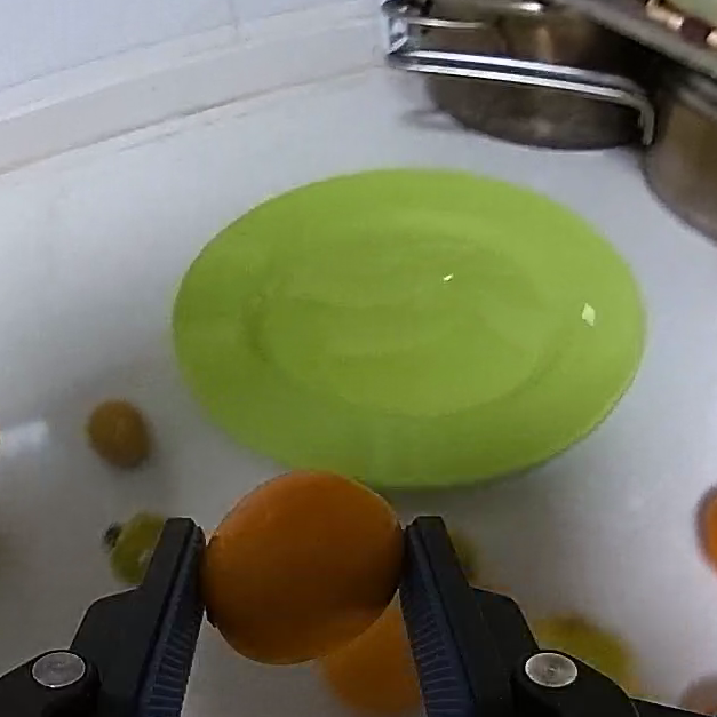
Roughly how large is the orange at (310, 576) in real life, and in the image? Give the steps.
True size ≈ 3.0 cm
Opposite edges: (237, 503), (365, 630)
Apparent size = √((365 - 237)² + (630 - 503)²) = 180 px
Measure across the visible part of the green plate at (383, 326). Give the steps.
True size ≈ 21.6 cm
Opposite edges: (174, 328), (644, 328)
Apparent size = 644 - 174 = 470 px
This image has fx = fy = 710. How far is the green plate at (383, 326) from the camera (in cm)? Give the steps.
Distance from the camera = focal length × true size / apparent size = 710 × 21.6 / 470 = 32.6 cm
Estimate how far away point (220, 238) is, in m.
0.373
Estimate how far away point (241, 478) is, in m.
0.282
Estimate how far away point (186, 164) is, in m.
0.484
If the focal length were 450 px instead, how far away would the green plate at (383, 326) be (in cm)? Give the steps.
Distance from the camera = focal length × true size / apparent size = 450 × 21.6 / 470 = 20.7 cm
